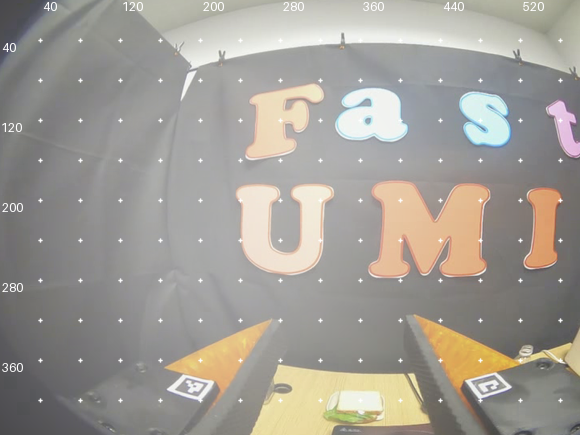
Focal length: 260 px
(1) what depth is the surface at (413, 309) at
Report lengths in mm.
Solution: 676 mm
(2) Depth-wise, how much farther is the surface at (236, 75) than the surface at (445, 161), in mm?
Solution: 347 mm
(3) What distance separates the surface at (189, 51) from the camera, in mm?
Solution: 1184 mm
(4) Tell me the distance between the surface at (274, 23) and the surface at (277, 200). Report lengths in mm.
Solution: 1178 mm
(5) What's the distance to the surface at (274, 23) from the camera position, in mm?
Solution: 1053 mm
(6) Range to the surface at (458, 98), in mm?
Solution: 685 mm
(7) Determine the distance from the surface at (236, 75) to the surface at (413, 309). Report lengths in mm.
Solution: 1310 mm
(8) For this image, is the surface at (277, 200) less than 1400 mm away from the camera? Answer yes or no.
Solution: yes
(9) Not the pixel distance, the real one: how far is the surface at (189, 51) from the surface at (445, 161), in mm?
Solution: 1577 mm
